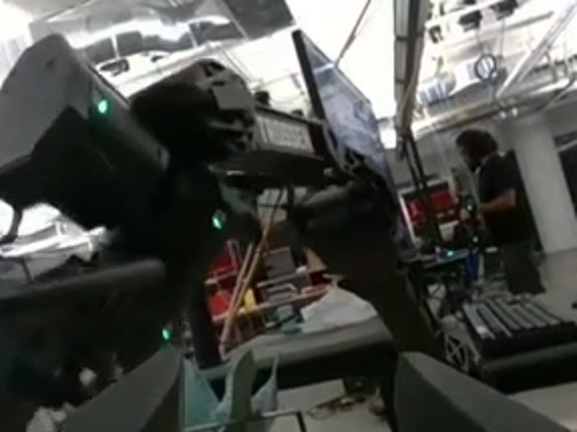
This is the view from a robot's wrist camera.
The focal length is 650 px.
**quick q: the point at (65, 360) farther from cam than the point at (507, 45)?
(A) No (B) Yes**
(A) No

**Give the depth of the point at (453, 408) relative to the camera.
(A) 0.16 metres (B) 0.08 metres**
(B) 0.08 metres

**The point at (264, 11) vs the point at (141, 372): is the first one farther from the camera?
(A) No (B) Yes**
(B) Yes

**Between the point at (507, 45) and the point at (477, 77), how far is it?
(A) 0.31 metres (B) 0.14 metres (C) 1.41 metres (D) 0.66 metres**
(A) 0.31 metres

